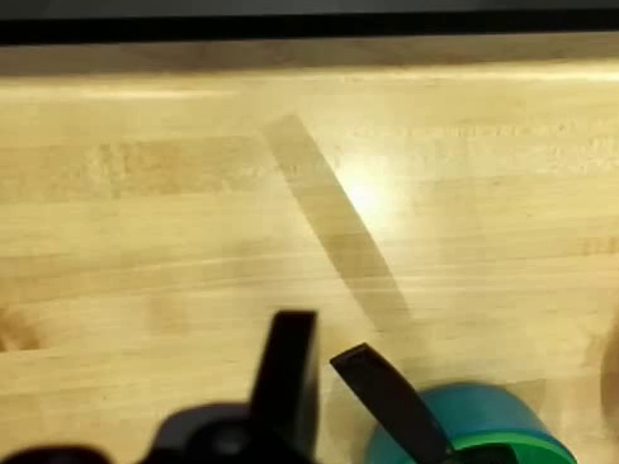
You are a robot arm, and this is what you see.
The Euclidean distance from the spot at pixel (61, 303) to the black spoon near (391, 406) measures 15.6 centimetres.
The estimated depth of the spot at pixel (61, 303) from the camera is 42.7 centimetres.
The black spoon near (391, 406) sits 38.2 centimetres from the camera.
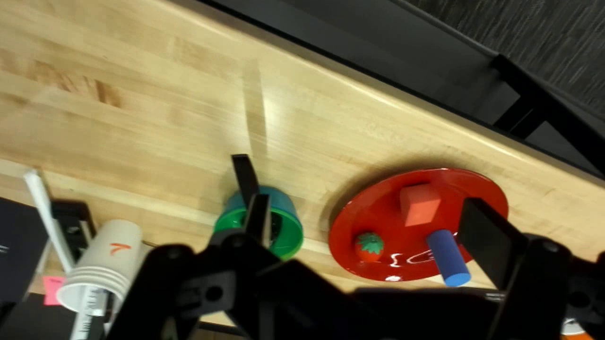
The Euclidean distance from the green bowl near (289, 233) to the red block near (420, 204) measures 17.7 centimetres.
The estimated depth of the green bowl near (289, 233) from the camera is 47.7 centimetres.
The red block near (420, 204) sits 43.6 centimetres from the camera.
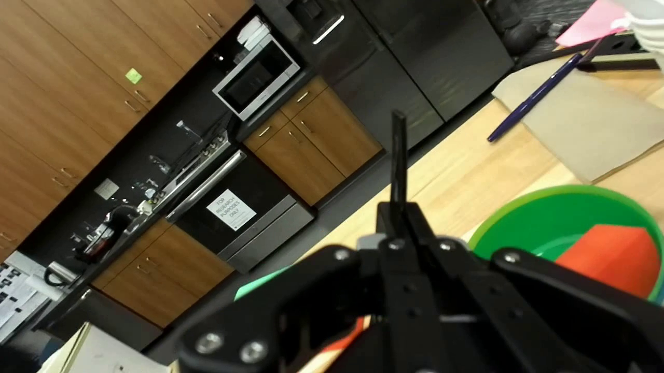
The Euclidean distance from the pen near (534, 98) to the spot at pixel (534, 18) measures 263.3 centimetres.
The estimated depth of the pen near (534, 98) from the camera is 44.6 centimetres.
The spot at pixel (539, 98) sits 44.6 centimetres from the camera.
